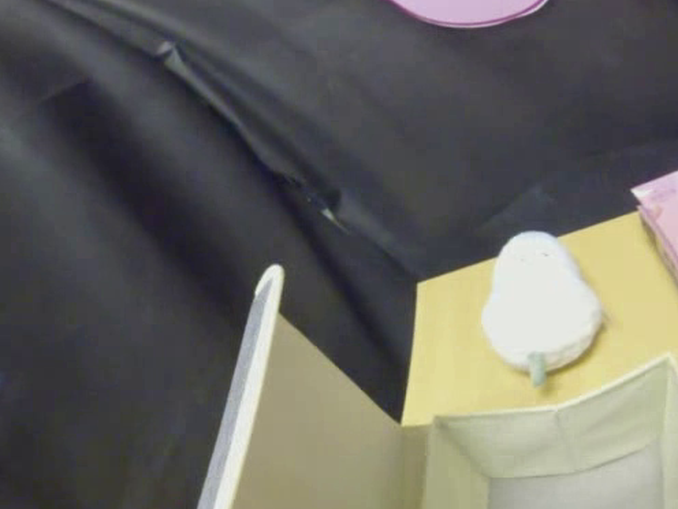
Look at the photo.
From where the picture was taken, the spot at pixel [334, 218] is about 30.6in away.
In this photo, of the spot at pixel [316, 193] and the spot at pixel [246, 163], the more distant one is the spot at pixel [316, 193].
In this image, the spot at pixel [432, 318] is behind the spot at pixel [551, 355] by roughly 10.8in.
